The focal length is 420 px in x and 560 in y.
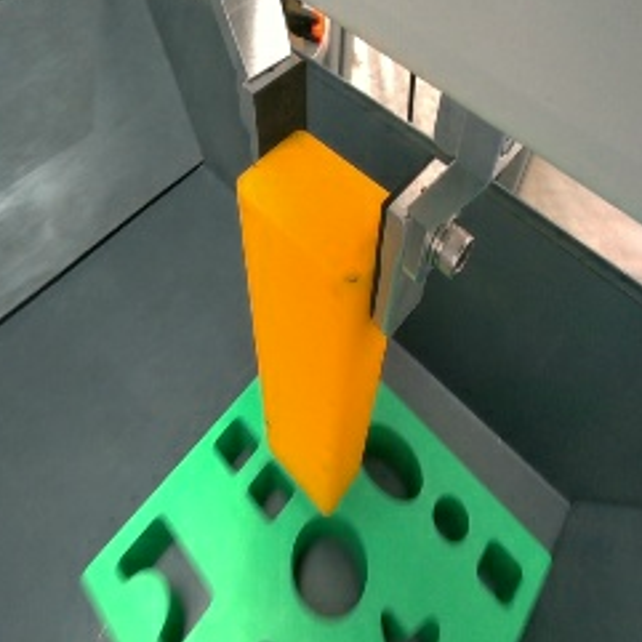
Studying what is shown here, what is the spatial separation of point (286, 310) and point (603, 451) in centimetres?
29.8

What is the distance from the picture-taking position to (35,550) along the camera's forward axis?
32.7 centimetres

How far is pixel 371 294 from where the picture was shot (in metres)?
0.137

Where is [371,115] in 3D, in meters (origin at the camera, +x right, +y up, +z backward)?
(0.043, 0.132, -0.356)

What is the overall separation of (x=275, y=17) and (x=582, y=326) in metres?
0.278

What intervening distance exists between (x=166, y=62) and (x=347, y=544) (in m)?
0.468

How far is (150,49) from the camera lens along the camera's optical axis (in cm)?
50.2

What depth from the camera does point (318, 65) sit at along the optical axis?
375mm

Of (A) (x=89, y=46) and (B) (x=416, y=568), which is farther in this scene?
(A) (x=89, y=46)

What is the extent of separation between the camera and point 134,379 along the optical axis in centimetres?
39.7

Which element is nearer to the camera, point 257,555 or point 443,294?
point 257,555

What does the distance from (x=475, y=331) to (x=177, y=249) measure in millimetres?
326

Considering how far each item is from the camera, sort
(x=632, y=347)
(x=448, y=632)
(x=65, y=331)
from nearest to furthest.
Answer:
(x=448, y=632) → (x=632, y=347) → (x=65, y=331)

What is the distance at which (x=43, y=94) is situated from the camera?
0.447 meters

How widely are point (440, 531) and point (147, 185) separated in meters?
0.428

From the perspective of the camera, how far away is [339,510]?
0.298 meters

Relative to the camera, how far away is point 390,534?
292 mm

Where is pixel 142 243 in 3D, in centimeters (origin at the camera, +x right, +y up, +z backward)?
(-20.6, 6.7, -47.5)

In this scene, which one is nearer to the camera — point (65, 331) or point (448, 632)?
point (448, 632)

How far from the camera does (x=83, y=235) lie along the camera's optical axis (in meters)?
0.461

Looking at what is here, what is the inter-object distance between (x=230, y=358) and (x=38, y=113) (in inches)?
11.62

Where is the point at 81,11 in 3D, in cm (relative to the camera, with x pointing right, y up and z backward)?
(-27.4, 26.5, -46.7)

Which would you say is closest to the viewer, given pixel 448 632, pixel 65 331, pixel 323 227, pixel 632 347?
pixel 323 227
